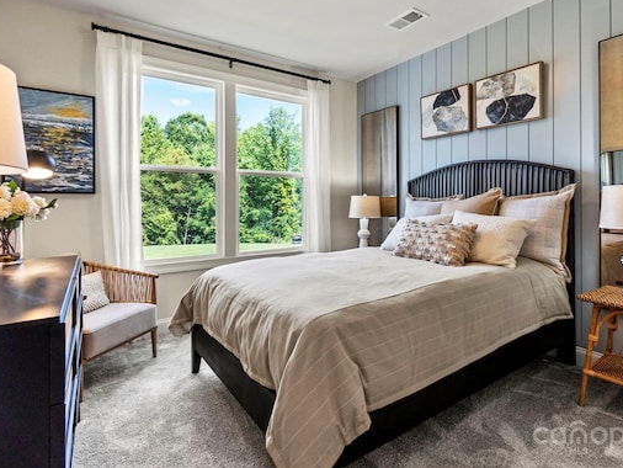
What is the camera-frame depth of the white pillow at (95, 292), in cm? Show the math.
Edge pixels: (86, 273), (97, 309)
Physical size across the view ≈ 27.4 cm
Size in pixels = √((97 - 86)² + (309 - 273)²) = 38 px
Focal length ≈ 360 px
Distance from the camera = focal length · physical size / size in pixels = 360 · 27.4 / 38 = 259.6 cm
